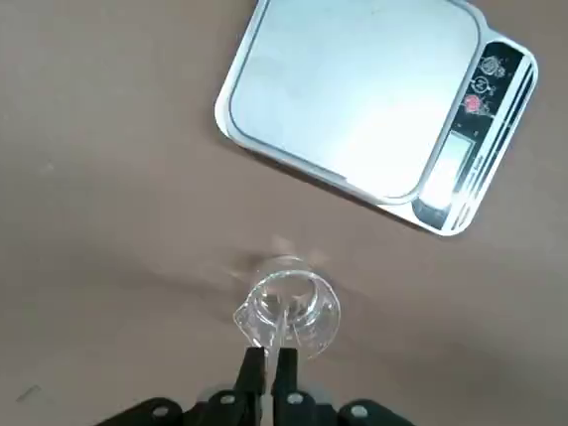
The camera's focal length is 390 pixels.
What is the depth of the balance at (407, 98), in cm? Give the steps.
Real span ≈ 20.2 cm
Edge pixels: (248, 26), (509, 144)
Span in pixels = √((509 − 248)² + (144 − 26)²) = 286 px
Depth = focal length × real span / span in pixels = 390 × 20.2 / 286 = 27.5 cm
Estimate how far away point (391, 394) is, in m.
0.32
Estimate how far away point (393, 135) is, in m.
0.26
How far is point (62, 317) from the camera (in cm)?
29.0
